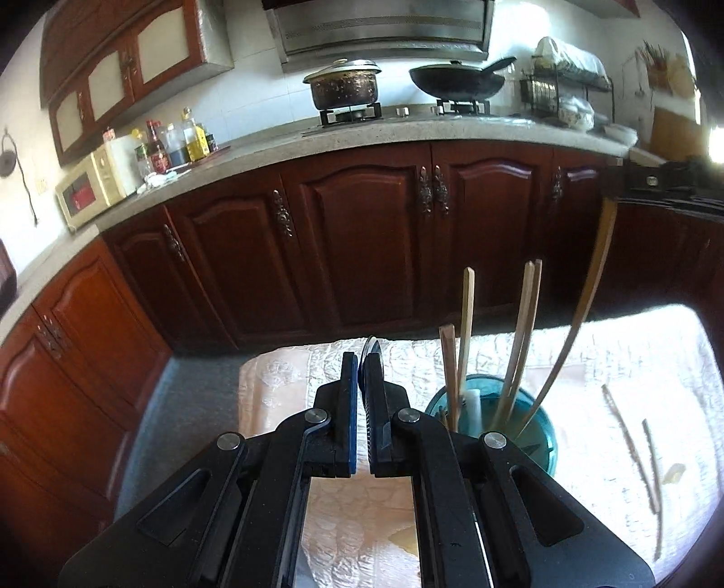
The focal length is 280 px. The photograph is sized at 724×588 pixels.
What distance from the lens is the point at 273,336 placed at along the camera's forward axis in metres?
1.05

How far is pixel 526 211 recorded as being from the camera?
0.72 metres

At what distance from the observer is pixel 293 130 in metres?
0.99

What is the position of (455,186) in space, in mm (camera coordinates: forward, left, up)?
(693, -270, 303)

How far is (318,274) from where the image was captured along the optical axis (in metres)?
0.87

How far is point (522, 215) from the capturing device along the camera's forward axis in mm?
736

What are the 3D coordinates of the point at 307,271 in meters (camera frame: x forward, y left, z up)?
(0.864, 0.160, 0.078)

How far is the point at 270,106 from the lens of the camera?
977 mm

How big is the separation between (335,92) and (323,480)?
91.3cm

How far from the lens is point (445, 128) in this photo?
22.79 inches

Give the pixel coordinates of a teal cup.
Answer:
(540,437)

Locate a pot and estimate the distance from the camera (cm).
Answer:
[346,85], 64.9 cm

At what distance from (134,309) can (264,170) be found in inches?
32.61

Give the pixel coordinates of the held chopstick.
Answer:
[588,307]

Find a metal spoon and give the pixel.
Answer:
(372, 346)

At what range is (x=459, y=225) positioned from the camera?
30.27 inches

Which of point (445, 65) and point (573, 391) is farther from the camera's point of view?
point (445, 65)

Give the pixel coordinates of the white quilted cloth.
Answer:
(634, 343)

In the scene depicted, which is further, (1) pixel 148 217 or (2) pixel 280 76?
(2) pixel 280 76

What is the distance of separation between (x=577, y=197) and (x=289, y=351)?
973 mm

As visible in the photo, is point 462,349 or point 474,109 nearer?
point 462,349

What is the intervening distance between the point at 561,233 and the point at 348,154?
755mm
